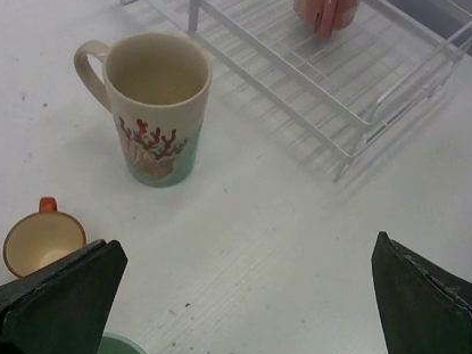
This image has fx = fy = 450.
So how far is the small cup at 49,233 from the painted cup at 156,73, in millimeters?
roughly 176 millimeters
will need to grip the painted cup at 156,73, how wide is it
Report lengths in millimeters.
It measures about 96 millimeters.
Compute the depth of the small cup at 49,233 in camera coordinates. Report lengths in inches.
Approximately 15.1 inches.
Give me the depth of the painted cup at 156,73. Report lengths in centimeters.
42.3 centimeters, roughly.
